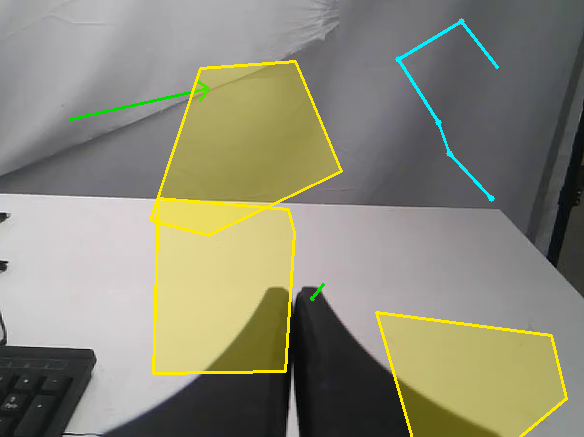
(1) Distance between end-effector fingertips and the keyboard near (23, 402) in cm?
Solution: 28.6
